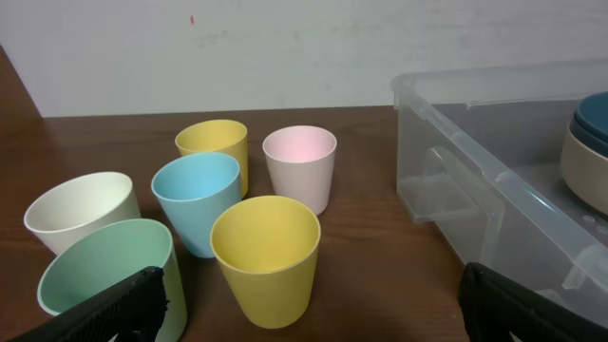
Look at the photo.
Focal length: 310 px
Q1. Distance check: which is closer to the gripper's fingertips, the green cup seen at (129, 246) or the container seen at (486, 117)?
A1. The green cup

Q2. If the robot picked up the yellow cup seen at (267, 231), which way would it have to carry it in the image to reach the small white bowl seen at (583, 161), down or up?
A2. Up

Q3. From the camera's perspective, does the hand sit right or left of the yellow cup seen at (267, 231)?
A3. Right

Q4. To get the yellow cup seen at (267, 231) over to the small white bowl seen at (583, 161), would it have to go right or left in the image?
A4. Right

